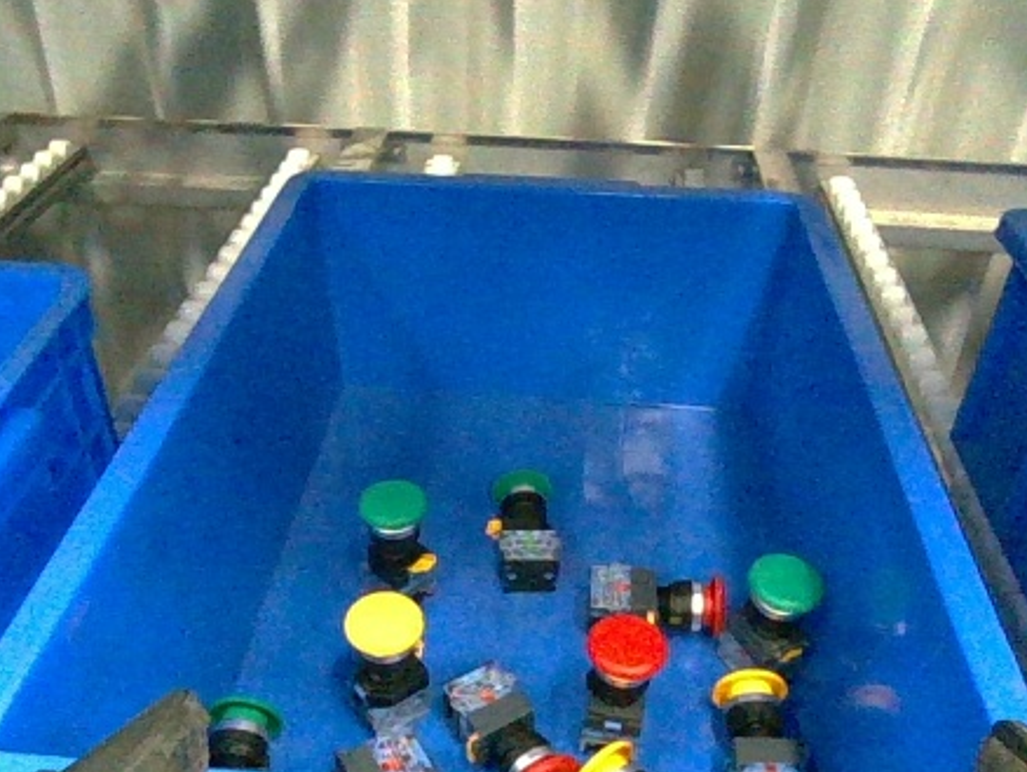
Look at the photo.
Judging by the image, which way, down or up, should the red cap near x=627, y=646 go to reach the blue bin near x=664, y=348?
up
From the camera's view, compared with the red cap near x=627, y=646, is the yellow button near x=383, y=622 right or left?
left
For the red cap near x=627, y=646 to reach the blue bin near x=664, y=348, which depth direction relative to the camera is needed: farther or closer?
farther
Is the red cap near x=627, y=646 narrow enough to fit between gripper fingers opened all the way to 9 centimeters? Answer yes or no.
Yes
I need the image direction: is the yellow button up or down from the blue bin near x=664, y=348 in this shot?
down
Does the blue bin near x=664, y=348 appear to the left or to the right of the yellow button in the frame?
right
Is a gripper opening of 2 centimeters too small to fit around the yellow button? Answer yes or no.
Yes
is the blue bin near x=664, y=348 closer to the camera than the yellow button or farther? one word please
farther
